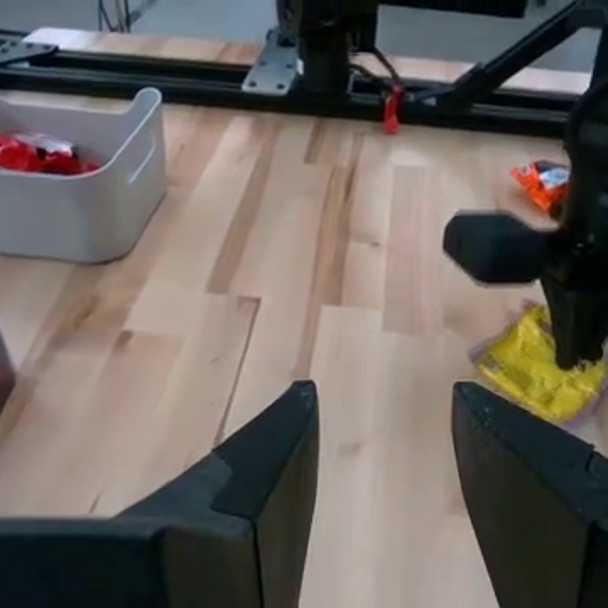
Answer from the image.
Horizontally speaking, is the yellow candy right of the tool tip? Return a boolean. True
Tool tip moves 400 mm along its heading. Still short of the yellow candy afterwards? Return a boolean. False
